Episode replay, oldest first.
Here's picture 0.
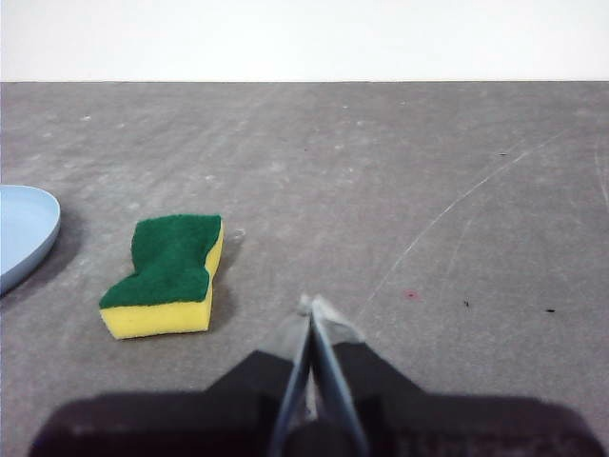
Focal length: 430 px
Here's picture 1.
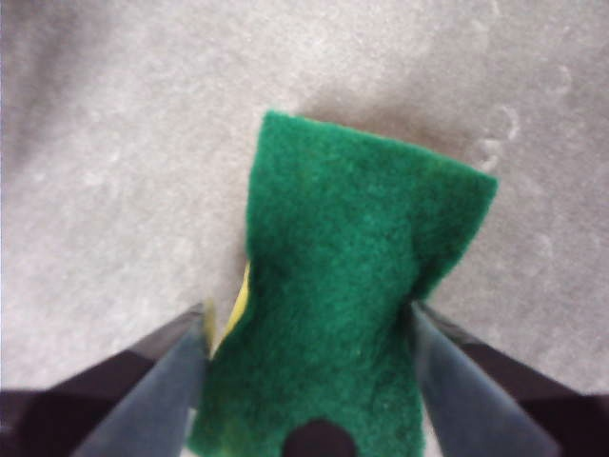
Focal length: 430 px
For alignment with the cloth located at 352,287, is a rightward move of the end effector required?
yes
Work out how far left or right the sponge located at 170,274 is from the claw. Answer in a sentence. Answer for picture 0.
It comes to 3.7 in to the left.
